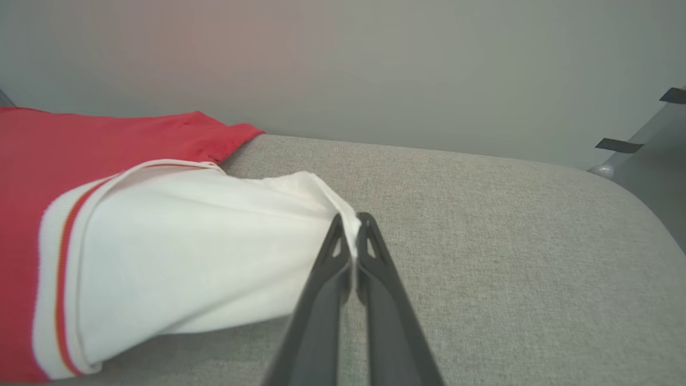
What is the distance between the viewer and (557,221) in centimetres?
22.3

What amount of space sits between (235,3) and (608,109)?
0.471 m

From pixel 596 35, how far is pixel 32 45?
0.739 meters

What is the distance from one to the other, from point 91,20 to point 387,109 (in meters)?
0.416

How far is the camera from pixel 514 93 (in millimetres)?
349

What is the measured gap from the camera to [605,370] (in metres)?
0.159

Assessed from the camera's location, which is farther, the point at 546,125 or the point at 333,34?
the point at 546,125

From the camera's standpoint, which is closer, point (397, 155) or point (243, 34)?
point (397, 155)

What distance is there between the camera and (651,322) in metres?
0.180

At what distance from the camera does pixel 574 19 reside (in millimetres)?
275

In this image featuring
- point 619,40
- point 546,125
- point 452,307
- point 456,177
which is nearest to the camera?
point 452,307

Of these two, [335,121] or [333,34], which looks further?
[335,121]

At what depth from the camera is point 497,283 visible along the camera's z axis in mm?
185

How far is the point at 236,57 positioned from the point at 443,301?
1.232ft

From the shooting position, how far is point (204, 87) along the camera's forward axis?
1.369ft

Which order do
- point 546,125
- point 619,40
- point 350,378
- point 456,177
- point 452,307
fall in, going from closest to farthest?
1. point 350,378
2. point 452,307
3. point 456,177
4. point 619,40
5. point 546,125

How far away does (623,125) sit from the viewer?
1.209 feet

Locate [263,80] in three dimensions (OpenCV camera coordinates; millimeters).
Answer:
(-110, -156, 393)

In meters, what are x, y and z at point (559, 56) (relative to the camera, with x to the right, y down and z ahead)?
(0.236, -0.150, 0.304)

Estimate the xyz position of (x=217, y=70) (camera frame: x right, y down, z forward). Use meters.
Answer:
(-0.174, -0.170, 0.392)

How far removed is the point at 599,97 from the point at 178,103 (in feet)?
1.908

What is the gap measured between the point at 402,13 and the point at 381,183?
0.198m

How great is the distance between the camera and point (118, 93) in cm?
44.8
